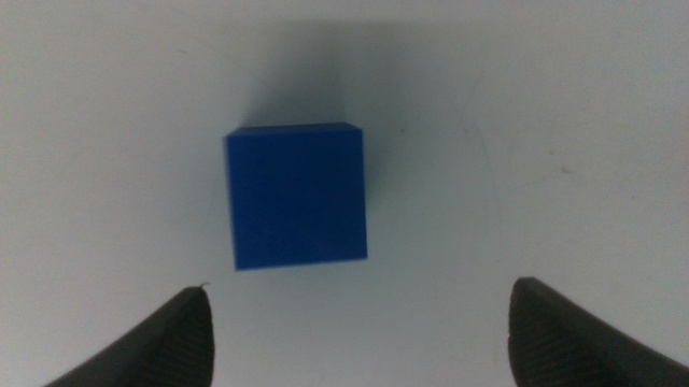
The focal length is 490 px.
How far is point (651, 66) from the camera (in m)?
0.241
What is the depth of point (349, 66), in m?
0.222
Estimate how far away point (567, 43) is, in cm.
23.4
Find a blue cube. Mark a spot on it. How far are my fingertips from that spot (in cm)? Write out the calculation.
Where the fingertips would meet: at (360, 320), depth ~ 11.9 cm
Blue cube: at (296, 196), depth ~ 17.7 cm
Forward = object depth - fingertip depth = 17.7 - 11.9 = 5.8 cm
Right of the fingertips ~ -2.1 cm
Down from the fingertips ~ -3.0 cm
Total distance = sqrt(forward**2 + right**2 + down**2) = sqrt(5.8**2 + (-2.1)**2 + (-3.0)**2) = 6.9 cm
